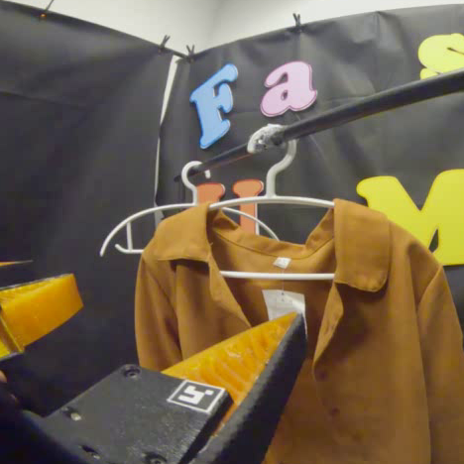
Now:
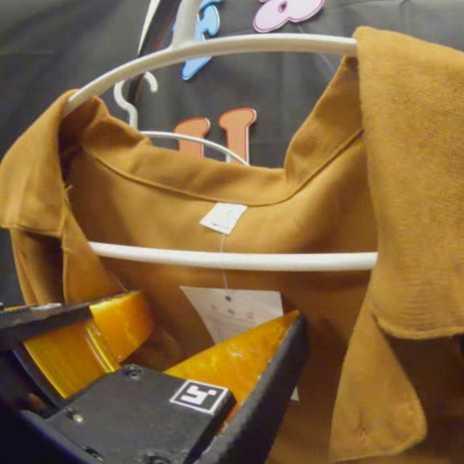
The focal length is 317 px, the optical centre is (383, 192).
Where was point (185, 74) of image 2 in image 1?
[203, 143]
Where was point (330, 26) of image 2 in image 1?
[320, 114]
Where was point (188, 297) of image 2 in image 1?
[264, 293]
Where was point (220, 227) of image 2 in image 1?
[283, 264]
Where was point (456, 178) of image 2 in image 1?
[360, 251]
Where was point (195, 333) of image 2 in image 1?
[262, 311]
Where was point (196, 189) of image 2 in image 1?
[270, 249]
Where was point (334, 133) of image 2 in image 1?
[328, 233]
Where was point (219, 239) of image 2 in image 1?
[283, 268]
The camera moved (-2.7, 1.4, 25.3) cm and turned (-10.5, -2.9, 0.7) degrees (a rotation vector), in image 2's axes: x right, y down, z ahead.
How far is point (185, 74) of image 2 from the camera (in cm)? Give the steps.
Match in image 1: (203, 143)
Lens distortion: too large to triangulate
Depth by eye ≈ 74.4 cm
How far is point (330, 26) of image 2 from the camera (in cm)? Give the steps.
Match in image 1: (320, 114)
Lens distortion: too large to triangulate
Depth by eye ≈ 68.8 cm
